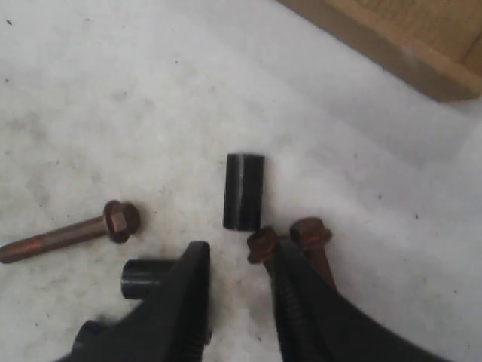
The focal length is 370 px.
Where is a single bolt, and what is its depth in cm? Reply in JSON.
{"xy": [71, 236], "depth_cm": 18.0}
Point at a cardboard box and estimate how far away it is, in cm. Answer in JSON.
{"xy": [392, 45], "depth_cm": 14.0}
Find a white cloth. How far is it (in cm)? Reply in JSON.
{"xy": [114, 90], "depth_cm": 18.6}
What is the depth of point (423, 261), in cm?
17.7
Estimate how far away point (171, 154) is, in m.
0.185
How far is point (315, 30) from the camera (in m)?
0.176
